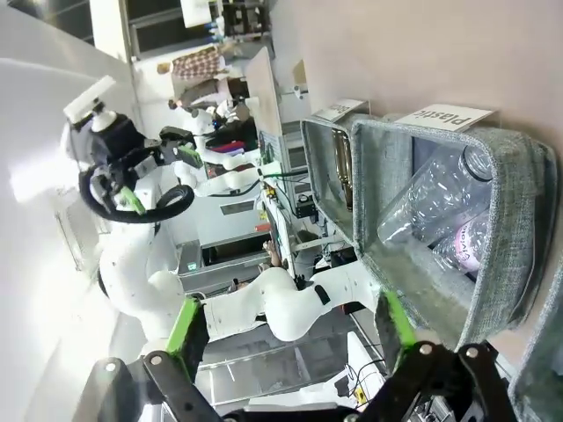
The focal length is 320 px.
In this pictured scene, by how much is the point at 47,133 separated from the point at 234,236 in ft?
12.608

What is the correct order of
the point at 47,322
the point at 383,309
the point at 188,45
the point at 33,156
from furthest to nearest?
the point at 188,45, the point at 33,156, the point at 47,322, the point at 383,309

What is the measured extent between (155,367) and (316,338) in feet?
15.726

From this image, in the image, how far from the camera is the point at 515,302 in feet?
0.768

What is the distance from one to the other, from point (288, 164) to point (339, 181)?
1.444 m

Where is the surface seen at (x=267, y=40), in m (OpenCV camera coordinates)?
(-0.208, -2.627, 4.262)

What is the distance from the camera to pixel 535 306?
25.8cm

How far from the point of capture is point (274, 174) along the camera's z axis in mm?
2191

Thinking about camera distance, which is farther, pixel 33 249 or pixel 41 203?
pixel 41 203

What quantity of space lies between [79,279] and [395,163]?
2.601 m

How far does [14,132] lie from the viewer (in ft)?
5.436

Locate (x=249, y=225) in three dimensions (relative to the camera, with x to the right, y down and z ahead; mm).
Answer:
(-569, 149, 5577)

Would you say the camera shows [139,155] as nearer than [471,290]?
No

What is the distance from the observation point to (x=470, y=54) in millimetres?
276

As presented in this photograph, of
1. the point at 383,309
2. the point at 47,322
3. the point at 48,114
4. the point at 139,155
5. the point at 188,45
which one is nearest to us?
the point at 383,309

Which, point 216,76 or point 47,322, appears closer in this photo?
point 47,322

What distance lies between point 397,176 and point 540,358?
33.6 cm

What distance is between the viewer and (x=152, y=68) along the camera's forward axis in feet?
15.418

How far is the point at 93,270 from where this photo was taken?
8.126 feet

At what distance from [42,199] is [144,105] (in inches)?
135.30

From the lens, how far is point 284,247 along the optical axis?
2.669 metres

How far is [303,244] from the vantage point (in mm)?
2629

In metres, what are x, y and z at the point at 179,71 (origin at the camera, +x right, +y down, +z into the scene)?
(-1.398, -1.977, 3.879)
